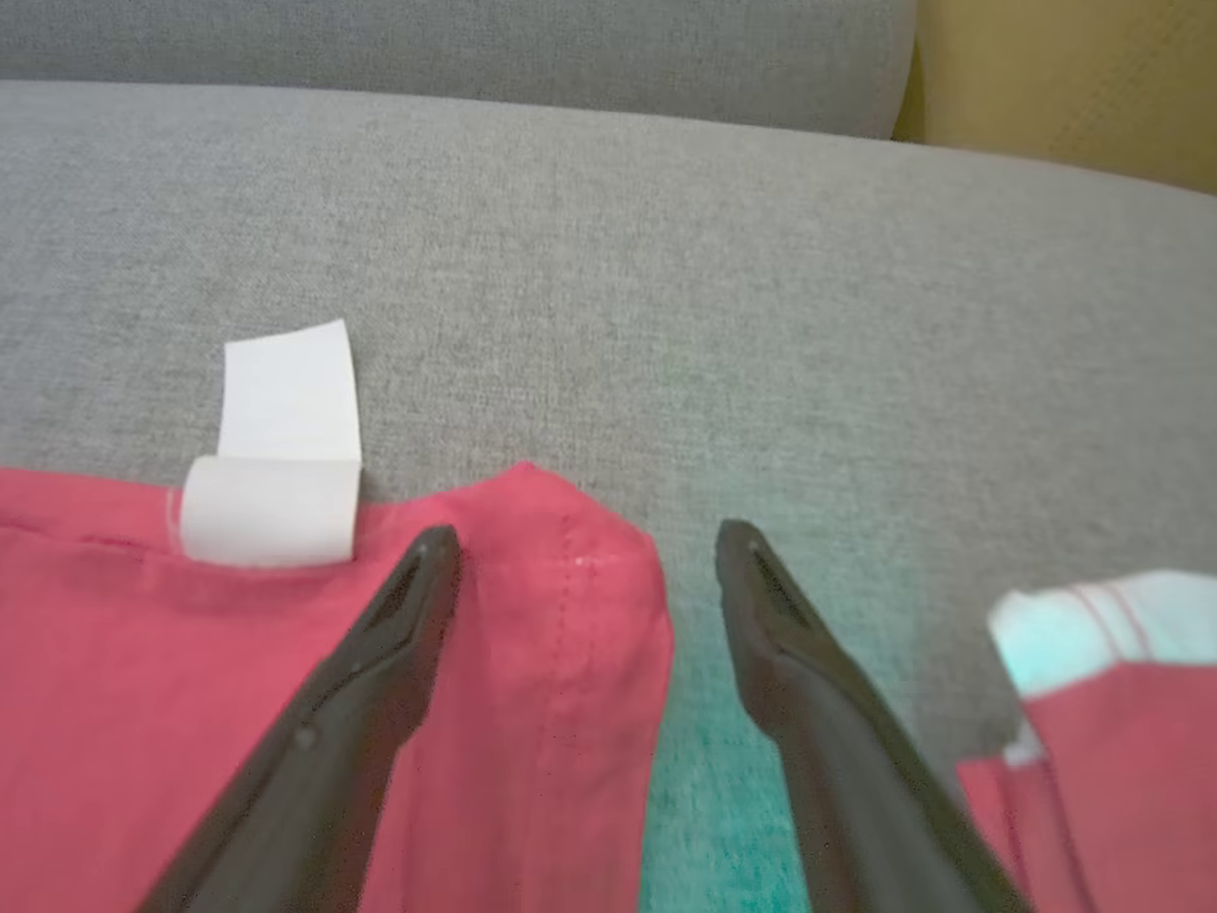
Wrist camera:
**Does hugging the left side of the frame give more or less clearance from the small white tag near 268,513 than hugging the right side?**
Less

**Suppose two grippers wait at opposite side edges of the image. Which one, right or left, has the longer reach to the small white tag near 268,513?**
Right

